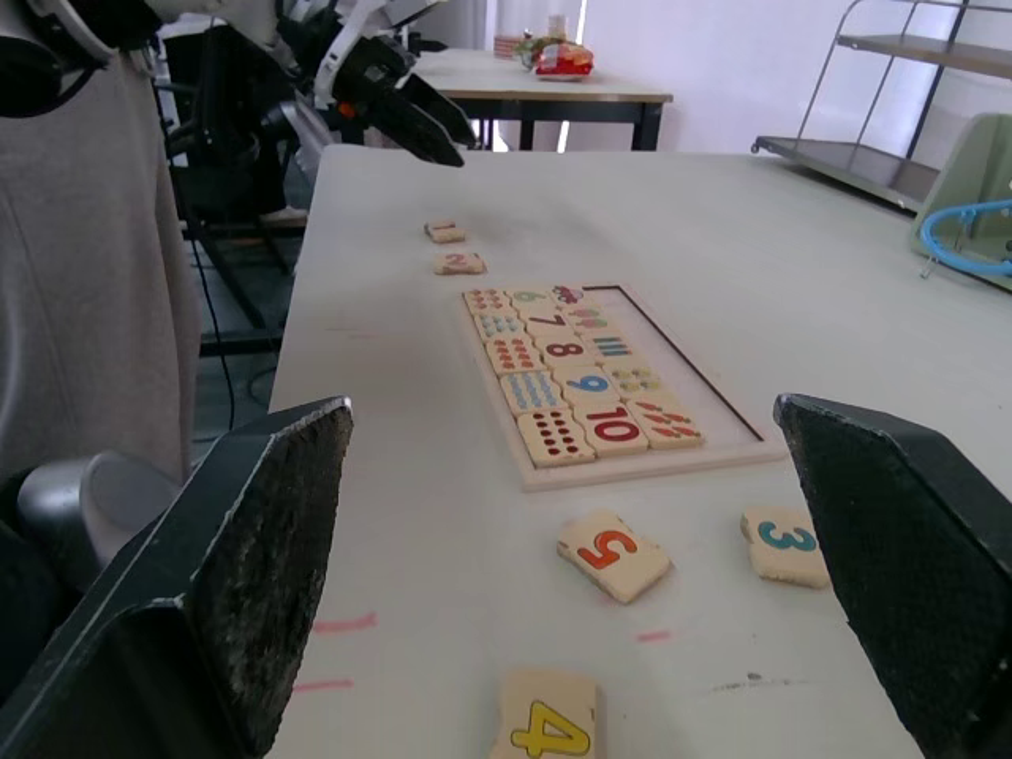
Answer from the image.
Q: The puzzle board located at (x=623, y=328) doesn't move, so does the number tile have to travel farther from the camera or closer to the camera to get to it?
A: farther
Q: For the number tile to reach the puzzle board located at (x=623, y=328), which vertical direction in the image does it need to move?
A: up
